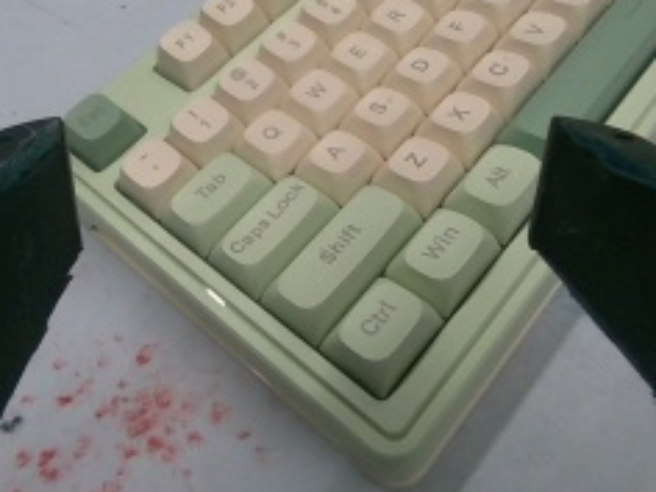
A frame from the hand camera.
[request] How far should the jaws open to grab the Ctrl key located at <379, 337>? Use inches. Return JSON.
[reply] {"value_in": 0.9}
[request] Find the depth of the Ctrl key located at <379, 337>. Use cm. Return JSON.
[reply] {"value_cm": 12.8}
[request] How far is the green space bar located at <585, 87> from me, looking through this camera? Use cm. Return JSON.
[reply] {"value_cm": 15.6}
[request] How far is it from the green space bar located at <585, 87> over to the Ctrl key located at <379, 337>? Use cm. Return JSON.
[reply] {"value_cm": 8.7}
